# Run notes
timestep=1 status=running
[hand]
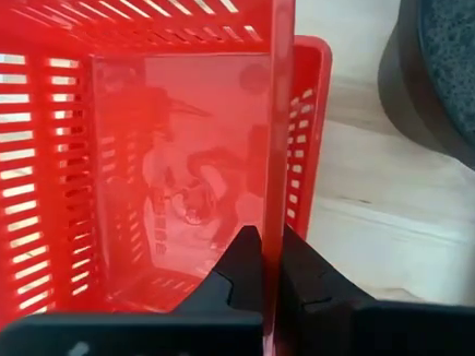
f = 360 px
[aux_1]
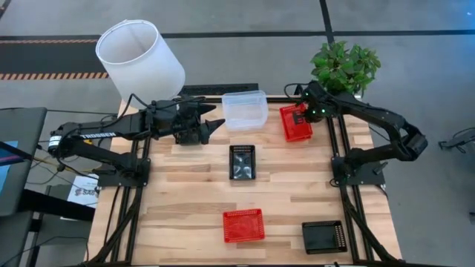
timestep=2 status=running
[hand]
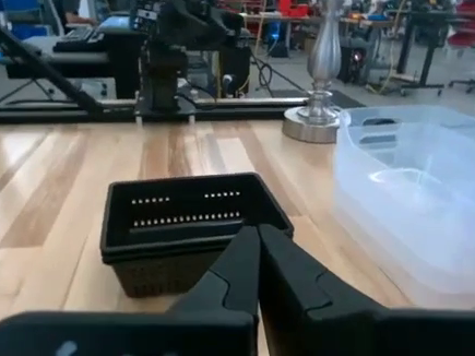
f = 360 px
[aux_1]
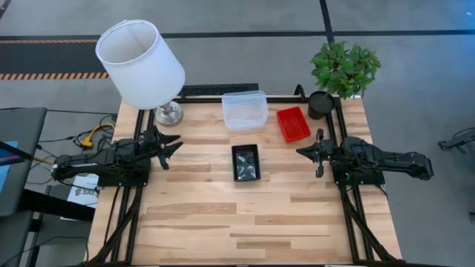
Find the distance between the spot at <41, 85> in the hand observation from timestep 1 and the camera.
14.0 cm
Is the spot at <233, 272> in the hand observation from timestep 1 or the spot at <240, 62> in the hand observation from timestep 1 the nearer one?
the spot at <233, 272> in the hand observation from timestep 1
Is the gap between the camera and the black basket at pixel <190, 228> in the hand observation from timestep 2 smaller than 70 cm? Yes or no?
yes
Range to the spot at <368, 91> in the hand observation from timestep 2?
440.6 cm
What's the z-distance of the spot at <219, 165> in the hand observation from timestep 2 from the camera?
55.0 cm
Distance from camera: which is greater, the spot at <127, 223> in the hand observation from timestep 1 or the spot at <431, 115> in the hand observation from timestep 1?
the spot at <127, 223> in the hand observation from timestep 1
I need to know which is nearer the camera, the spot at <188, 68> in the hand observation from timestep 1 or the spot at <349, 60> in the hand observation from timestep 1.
the spot at <188, 68> in the hand observation from timestep 1
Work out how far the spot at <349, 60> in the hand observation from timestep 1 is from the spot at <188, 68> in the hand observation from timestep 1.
10.0 cm
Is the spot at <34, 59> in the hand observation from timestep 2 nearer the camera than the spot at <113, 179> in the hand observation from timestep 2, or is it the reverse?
the spot at <113, 179> in the hand observation from timestep 2
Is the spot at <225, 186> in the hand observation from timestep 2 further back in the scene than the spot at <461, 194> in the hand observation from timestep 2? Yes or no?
yes
